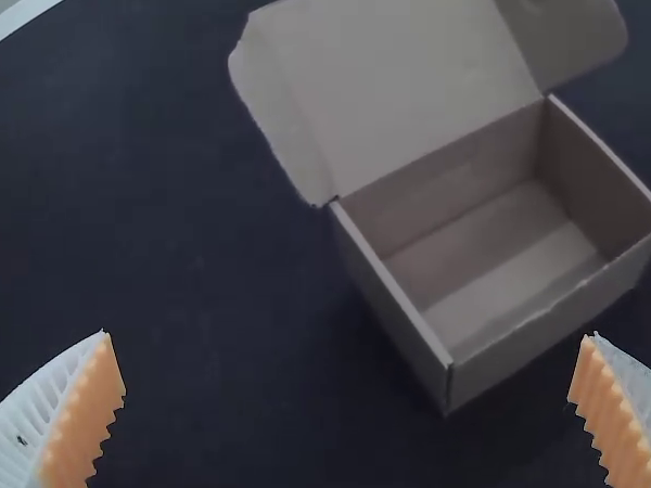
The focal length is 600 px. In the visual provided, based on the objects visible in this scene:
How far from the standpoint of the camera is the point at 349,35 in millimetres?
347

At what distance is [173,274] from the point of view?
17.87 inches

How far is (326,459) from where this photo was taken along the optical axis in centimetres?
35.9

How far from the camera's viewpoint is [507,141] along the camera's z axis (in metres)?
0.40

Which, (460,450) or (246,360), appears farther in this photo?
(246,360)

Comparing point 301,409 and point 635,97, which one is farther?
point 635,97

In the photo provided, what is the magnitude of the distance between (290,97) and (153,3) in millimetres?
464

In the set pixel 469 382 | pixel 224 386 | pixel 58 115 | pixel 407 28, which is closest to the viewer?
pixel 469 382

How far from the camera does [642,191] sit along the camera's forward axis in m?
0.32

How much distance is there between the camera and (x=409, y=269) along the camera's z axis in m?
0.42

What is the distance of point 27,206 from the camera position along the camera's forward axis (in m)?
0.53

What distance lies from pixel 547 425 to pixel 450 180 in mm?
178

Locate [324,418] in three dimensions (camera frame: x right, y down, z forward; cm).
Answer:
(-0.1, 11.2, 37.5)

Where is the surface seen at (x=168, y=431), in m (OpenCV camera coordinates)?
(-0.110, 0.129, 0.385)

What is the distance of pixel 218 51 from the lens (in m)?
0.60

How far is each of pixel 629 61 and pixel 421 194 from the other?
0.31 m

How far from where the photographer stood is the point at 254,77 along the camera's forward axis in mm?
279

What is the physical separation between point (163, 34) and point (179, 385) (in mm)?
431

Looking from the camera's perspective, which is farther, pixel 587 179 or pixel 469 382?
pixel 587 179

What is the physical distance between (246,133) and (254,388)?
235 millimetres

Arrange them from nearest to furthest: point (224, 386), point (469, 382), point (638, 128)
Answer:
point (469, 382)
point (224, 386)
point (638, 128)

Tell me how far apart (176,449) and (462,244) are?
0.25 m

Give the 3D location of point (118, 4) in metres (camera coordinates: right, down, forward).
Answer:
(-0.287, -0.328, 0.711)
